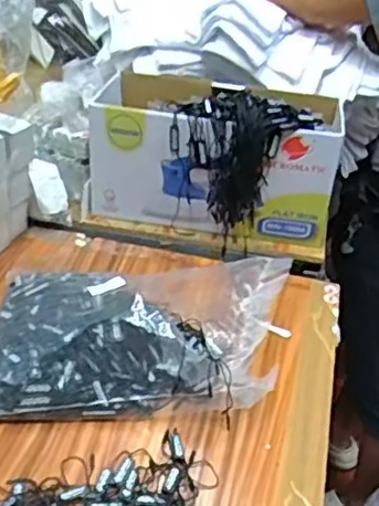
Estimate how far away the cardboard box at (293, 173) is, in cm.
78.8
